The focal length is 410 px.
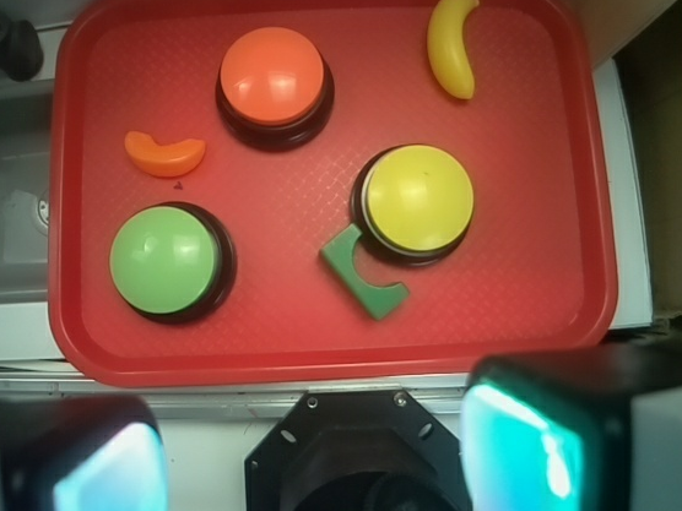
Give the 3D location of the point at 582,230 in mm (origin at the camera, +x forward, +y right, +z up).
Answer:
(314, 187, 19)

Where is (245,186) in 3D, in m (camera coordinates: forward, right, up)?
(0.300, -0.071, 0.051)

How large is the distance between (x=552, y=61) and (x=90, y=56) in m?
0.373

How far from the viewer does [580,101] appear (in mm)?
316

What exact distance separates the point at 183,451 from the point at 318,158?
0.778ft

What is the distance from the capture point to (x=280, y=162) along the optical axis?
30.5cm

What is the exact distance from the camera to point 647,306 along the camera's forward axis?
32.0 cm

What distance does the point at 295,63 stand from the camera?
28.1 cm

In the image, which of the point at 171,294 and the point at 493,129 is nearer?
the point at 171,294

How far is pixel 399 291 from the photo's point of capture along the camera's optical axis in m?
0.274

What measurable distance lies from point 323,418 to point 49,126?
0.304 metres

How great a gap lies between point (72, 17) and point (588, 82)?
0.421m

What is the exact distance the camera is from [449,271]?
304 millimetres

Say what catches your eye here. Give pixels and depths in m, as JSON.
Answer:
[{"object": "green block", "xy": [366, 280], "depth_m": 0.296}, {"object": "green button", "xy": [164, 259], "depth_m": 0.257}, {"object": "orange slice", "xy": [164, 152], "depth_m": 0.289}, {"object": "red tray", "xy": [535, 194], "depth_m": 0.316}, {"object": "orange button", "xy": [271, 76], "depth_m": 0.278}, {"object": "yellow button", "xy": [417, 199], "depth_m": 0.272}]

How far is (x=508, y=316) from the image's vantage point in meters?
0.303

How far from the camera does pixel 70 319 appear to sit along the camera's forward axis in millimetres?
273
